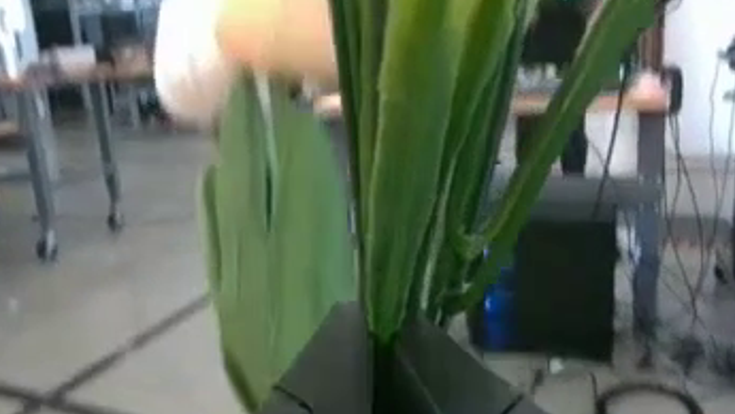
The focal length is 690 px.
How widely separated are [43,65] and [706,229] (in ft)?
11.048

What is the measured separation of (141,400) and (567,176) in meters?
1.622

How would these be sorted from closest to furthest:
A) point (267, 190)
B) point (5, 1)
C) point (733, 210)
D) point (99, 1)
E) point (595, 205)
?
1. point (267, 190)
2. point (595, 205)
3. point (733, 210)
4. point (5, 1)
5. point (99, 1)

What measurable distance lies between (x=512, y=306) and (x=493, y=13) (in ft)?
7.601

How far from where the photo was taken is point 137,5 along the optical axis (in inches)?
176.97

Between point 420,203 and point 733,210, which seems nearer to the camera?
point 420,203

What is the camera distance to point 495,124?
0.105 metres

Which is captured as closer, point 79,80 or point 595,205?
point 595,205

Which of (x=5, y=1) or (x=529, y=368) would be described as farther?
(x=5, y=1)

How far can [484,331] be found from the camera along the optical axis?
2402 mm

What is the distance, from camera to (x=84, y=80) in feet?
12.635

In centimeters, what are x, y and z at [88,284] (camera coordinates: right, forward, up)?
(-135.1, 322.9, -37.5)

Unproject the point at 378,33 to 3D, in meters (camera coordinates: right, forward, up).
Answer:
(0.001, 0.095, 0.024)

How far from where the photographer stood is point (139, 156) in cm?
563.0

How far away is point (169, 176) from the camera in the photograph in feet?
17.047

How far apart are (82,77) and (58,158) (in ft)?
2.916

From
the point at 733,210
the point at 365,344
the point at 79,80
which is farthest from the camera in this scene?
the point at 79,80

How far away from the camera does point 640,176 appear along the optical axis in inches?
93.61

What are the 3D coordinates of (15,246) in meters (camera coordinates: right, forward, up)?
(-2.070, 3.895, -0.231)

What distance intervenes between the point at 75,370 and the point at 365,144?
261.2cm

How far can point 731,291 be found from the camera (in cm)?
267.1

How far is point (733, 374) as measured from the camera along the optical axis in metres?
2.174

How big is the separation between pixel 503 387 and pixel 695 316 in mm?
2707
